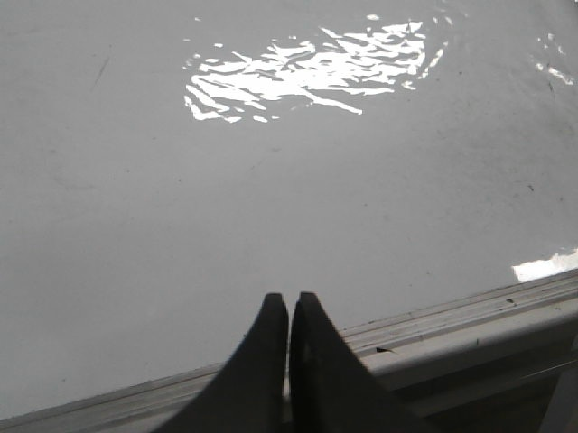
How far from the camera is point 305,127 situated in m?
0.19

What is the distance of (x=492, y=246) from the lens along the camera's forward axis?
0.19 metres

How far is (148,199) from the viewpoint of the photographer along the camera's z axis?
17.1 centimetres

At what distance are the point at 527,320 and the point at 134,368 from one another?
0.15 m

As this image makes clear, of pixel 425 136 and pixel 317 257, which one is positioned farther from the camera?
pixel 425 136

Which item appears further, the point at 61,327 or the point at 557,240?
the point at 557,240

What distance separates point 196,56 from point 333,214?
9.0 cm

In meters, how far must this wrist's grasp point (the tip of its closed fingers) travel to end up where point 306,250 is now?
0.06

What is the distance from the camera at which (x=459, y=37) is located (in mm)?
217

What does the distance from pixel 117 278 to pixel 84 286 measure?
11mm

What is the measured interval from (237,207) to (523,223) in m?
0.12

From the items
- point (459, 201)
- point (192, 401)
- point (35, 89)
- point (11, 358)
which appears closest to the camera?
point (192, 401)

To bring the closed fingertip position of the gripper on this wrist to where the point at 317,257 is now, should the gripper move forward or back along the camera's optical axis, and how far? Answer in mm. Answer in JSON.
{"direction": "forward", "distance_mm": 60}

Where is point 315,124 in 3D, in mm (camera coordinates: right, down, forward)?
(11, -32, 193)

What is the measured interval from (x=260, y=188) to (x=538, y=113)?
139 mm

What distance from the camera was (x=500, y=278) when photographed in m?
0.19

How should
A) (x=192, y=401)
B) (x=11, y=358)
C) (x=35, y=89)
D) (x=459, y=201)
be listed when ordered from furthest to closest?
(x=459, y=201), (x=35, y=89), (x=11, y=358), (x=192, y=401)

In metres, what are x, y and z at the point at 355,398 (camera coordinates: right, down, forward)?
(0.010, 0.031, 0.070)

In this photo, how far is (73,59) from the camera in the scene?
0.18 metres

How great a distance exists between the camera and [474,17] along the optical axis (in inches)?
8.69

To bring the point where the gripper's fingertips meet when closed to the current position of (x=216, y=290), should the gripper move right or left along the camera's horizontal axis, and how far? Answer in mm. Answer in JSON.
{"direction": "left", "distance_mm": 27}

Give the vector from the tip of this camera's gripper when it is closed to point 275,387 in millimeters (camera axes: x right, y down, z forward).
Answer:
(-2, -3, -44)

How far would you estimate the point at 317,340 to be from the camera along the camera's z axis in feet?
0.29

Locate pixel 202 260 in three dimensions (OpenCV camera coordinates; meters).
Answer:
(-0.033, 0.023, 0.169)

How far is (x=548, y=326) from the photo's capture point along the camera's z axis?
181 mm

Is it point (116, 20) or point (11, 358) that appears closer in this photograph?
point (11, 358)

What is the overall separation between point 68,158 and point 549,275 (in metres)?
0.20
